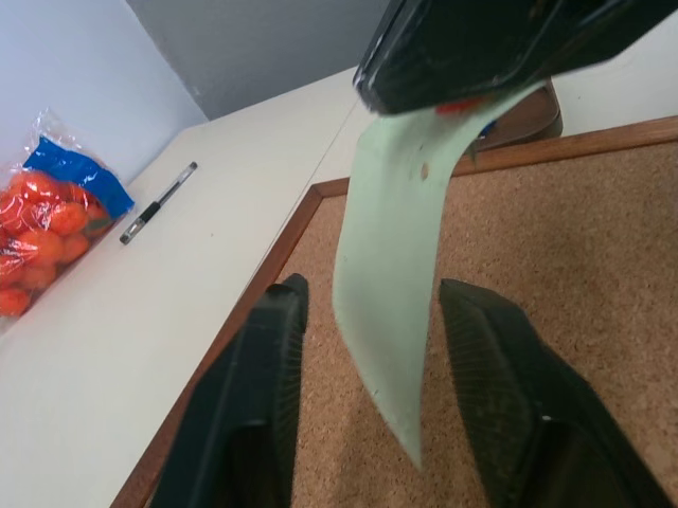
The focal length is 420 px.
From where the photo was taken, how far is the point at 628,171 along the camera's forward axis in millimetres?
183

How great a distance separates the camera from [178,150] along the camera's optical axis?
0.653 metres

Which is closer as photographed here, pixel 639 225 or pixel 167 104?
pixel 639 225

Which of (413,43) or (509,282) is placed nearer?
(413,43)

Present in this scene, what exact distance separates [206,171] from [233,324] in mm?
331

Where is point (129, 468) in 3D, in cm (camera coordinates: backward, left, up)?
(-20.8, 10.7, -10.6)

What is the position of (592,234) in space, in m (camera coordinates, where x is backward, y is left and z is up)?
(-0.168, -0.101, 0.009)

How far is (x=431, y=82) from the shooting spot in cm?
7.2

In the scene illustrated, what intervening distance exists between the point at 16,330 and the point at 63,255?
0.302 feet

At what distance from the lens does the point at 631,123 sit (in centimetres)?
21.9

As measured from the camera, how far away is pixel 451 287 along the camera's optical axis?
10.2 centimetres

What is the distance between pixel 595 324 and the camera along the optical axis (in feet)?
0.462

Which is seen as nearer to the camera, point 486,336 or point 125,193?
point 486,336

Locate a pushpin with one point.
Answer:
[458, 105]

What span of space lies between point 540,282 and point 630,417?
58mm

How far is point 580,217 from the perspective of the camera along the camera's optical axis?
17.7 cm

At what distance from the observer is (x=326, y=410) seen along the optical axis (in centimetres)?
16.7

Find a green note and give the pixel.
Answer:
(398,242)

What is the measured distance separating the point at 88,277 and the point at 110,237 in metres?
0.078
